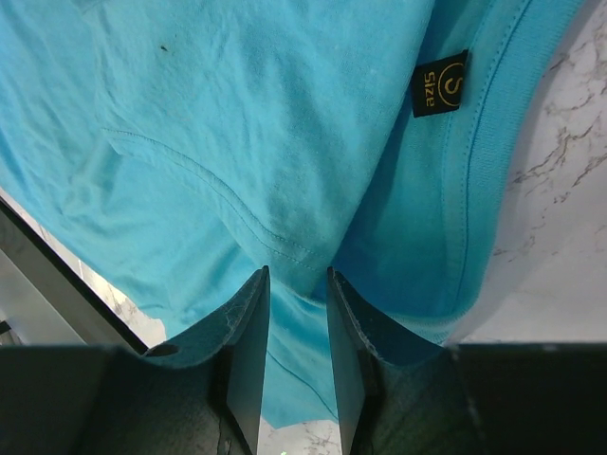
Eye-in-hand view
Input: Does reaching the teal cloth seen at (x=196, y=144) mean moving the hand left or right? Tell me briefly.
Output: left
Input: The black label sits on which side of the fingers, left or right? Answer in a sentence.
Output: I'd say right.
Input: What forward distance along the gripper's axis separates the fingertips from the teal cloth seen at (x=196, y=144)? Measure in m. Round it. Tell me briefly.
Output: About 0.08 meters along the axis.
Input: What depth does the camera see the black label at? Measure in m. Round it. Tell me briefly.
Output: 0.11 meters from the camera.
